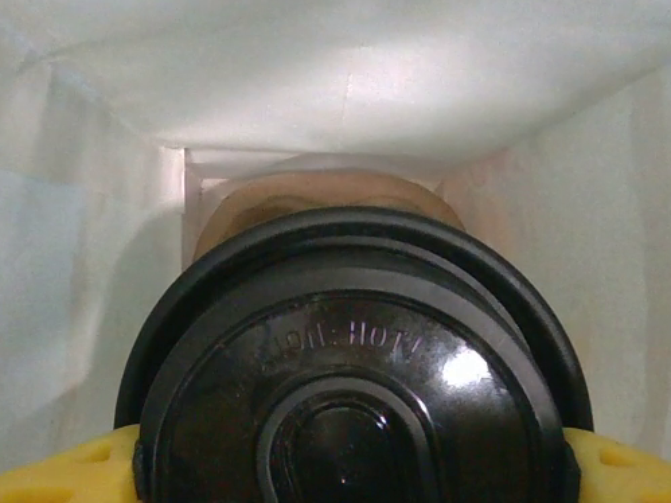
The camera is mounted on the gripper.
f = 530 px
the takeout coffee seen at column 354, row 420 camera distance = 8 cm.
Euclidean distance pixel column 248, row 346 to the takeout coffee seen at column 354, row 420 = 2 cm.
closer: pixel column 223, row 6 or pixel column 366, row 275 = Pixel column 366, row 275.
